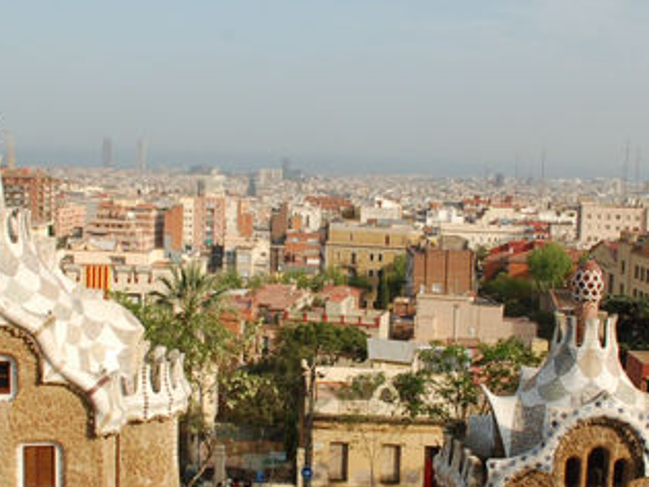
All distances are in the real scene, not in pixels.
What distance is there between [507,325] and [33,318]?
152 feet

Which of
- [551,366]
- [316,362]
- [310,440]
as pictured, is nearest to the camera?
[551,366]

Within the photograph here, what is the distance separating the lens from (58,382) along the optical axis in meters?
28.3

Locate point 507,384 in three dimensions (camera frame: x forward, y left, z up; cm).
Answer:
(4334, -707, -545)

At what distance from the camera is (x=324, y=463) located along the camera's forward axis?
4325 cm

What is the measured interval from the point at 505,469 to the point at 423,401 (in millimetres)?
15414

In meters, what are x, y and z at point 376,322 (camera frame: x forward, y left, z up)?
(74.10, -3.39, -5.24)

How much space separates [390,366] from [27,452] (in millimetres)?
26685

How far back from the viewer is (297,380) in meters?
53.4

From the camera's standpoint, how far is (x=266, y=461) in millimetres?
48188

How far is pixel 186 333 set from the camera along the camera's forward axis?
46302 millimetres

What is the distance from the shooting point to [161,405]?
30.2 m

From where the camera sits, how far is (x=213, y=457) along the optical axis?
45371 mm

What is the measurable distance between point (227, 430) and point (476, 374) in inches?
547

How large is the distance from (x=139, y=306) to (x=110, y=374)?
30339mm

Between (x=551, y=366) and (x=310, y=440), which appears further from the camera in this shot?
(x=310, y=440)

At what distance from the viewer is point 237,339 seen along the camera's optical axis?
59217 millimetres

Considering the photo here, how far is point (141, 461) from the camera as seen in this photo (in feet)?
99.2

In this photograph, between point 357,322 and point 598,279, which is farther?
point 357,322

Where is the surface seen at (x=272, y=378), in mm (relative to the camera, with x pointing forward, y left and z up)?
(53507, 2460, -6448)

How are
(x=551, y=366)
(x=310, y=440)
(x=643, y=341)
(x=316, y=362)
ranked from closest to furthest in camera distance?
(x=551, y=366) < (x=310, y=440) < (x=316, y=362) < (x=643, y=341)

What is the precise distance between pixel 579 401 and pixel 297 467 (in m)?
18.4

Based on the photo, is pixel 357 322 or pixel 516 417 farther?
pixel 357 322
